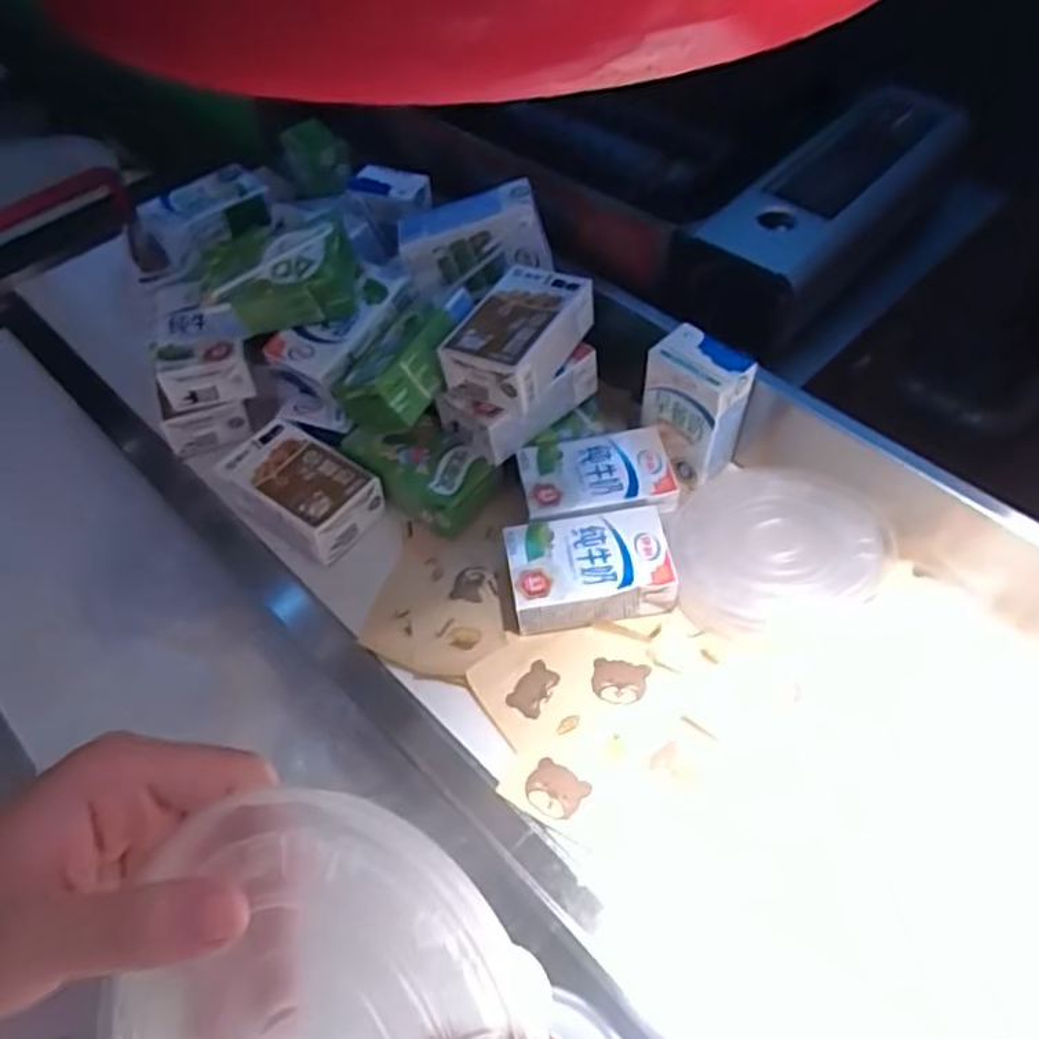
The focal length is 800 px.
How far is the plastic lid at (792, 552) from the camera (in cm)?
53.6
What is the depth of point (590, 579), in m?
0.525
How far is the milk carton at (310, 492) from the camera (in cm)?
59.5
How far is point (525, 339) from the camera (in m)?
0.548
